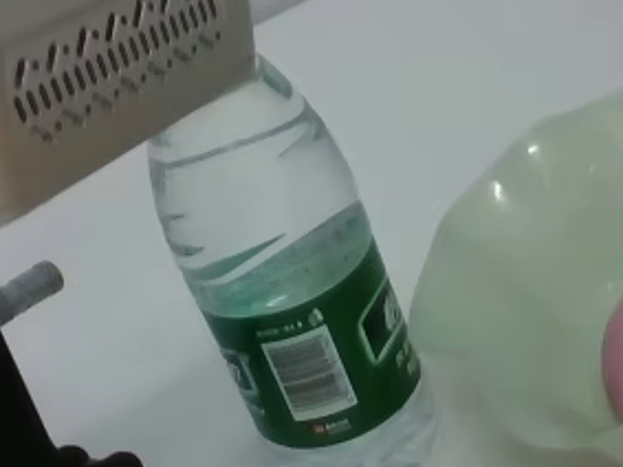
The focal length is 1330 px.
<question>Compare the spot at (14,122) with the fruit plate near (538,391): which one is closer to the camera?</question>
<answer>the spot at (14,122)</answer>
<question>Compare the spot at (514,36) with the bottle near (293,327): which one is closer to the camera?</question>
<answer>the bottle near (293,327)</answer>
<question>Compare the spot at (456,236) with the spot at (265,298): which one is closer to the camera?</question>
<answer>the spot at (265,298)</answer>
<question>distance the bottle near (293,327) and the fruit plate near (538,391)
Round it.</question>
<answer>8 cm</answer>
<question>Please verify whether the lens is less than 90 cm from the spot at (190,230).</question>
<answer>yes</answer>
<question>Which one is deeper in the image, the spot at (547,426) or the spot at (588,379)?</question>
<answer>the spot at (588,379)</answer>
